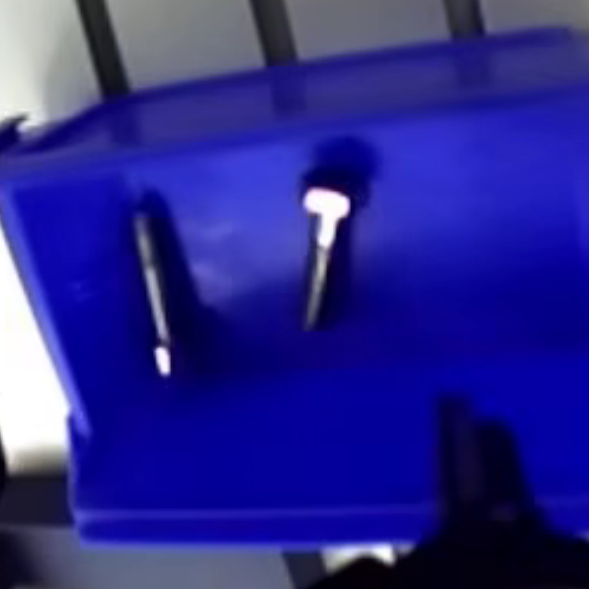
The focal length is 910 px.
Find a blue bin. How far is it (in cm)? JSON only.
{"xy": [242, 443], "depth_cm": 24.3}
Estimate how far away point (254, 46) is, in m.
0.234
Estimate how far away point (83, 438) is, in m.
0.246
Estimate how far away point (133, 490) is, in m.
0.231
